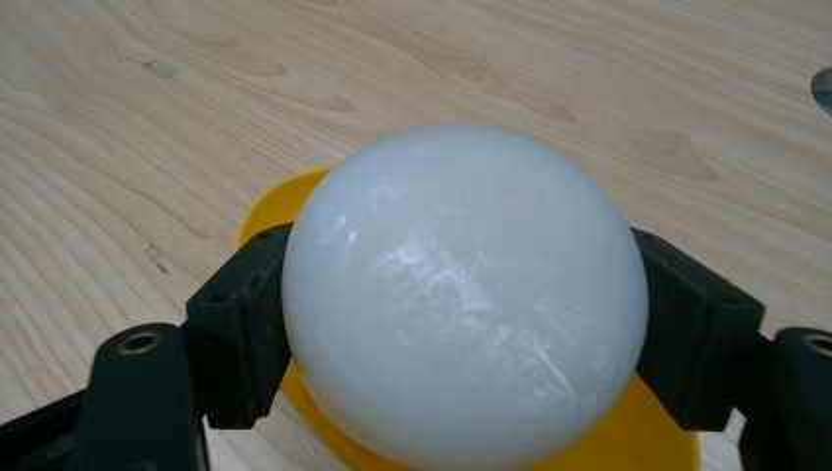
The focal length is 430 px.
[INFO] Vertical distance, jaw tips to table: 57 millimeters.
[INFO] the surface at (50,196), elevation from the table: 0 millimeters.
